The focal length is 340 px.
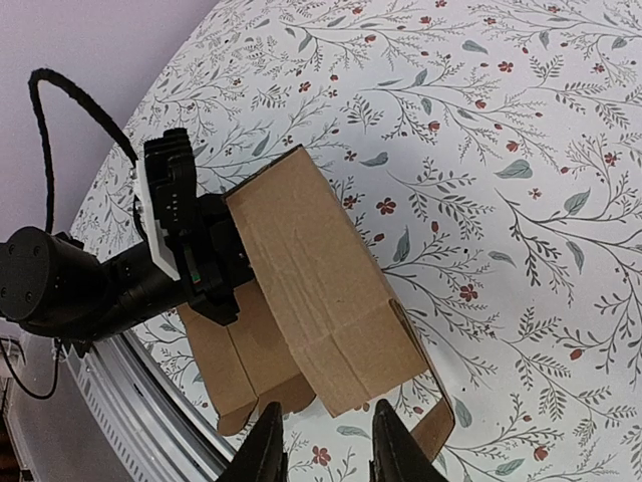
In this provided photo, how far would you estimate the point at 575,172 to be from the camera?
0.775ft

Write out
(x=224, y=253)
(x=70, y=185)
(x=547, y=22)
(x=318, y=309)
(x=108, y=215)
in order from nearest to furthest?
(x=318, y=309), (x=224, y=253), (x=547, y=22), (x=108, y=215), (x=70, y=185)

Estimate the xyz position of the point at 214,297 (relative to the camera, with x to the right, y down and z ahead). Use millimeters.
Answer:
(-68, 37, 207)

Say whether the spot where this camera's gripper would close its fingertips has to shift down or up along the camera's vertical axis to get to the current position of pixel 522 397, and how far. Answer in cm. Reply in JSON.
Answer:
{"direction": "down", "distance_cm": 6.6}

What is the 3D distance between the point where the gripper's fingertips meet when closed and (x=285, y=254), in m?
0.099

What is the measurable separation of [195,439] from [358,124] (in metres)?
0.380

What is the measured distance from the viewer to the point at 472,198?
0.887 ft

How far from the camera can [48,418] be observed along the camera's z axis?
44.5cm

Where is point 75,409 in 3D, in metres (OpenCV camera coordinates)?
(-0.401, 0.277, 0.408)

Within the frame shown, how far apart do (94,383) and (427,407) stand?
18.09 inches

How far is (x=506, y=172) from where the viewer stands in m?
0.264

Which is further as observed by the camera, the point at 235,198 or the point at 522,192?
the point at 522,192

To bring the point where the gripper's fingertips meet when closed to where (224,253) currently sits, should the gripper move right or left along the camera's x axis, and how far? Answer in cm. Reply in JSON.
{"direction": "left", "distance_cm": 6.4}

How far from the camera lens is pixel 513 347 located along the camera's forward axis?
8.77 inches

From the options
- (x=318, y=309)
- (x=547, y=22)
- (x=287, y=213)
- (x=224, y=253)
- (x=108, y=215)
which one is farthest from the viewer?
(x=108, y=215)

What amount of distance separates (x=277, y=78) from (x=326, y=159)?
0.540ft

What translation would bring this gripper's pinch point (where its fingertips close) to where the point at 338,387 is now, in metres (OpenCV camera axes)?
(0.007, 0.019, 0.062)

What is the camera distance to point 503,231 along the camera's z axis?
0.827 ft

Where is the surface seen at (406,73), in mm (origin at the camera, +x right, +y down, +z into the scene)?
(92, -180, 337)

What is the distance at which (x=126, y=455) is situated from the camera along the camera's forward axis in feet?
1.111

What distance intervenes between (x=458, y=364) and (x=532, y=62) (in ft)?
1.004

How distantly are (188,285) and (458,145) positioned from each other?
25.4cm

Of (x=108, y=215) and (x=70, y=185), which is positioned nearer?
(x=108, y=215)

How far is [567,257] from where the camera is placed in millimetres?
223

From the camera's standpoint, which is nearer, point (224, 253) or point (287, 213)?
point (287, 213)

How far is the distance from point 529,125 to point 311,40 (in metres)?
0.309

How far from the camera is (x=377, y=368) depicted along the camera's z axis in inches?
6.01
